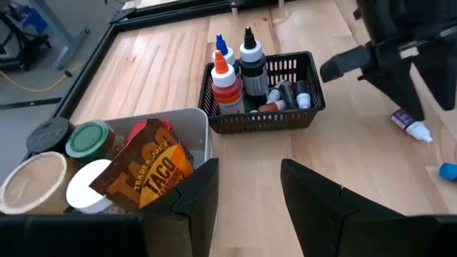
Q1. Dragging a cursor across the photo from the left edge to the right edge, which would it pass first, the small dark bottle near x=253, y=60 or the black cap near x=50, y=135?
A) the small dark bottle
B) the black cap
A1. B)

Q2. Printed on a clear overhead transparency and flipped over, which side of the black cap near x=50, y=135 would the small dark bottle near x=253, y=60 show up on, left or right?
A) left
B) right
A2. A)

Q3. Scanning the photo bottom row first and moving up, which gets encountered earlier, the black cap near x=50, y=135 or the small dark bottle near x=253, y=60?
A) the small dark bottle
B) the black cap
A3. B)

